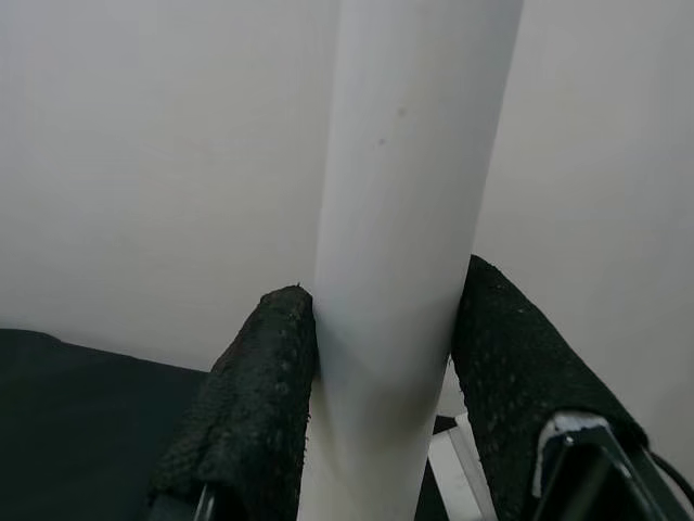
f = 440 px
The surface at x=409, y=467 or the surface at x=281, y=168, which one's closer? The surface at x=409, y=467.
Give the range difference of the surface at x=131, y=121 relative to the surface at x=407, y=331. Around 0.34 m.
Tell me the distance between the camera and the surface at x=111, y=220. Around 0.47 m.
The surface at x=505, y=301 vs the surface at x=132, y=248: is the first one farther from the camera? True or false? False.
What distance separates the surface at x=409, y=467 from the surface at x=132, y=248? Around 0.46 m.
